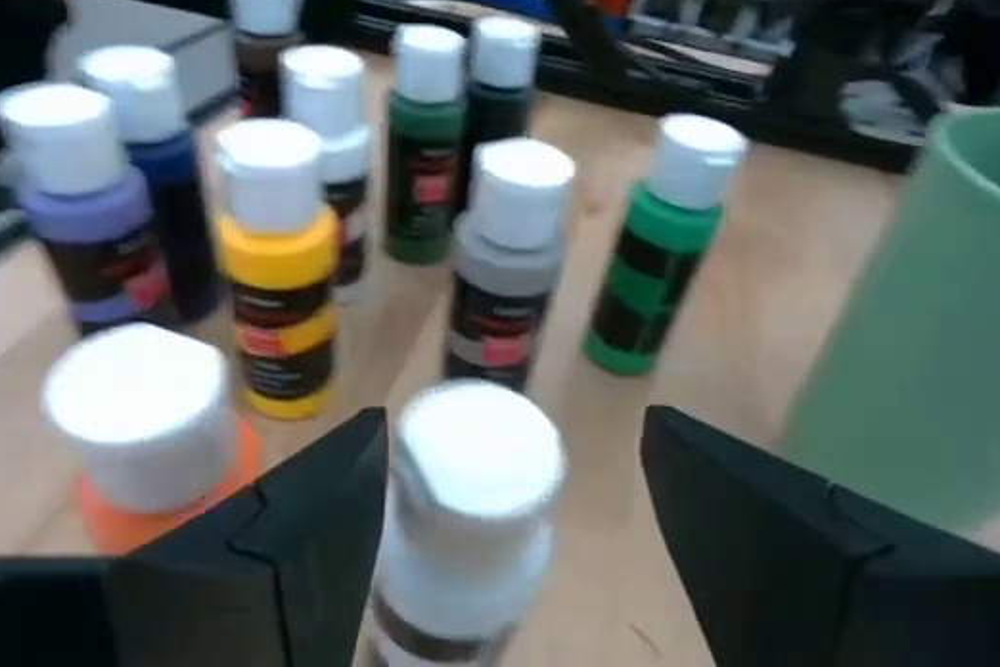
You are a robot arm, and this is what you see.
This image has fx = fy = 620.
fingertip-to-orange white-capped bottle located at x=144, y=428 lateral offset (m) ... left: 0.059
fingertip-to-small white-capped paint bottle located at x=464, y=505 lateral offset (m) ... left: 0.009
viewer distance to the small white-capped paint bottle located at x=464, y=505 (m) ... 0.094
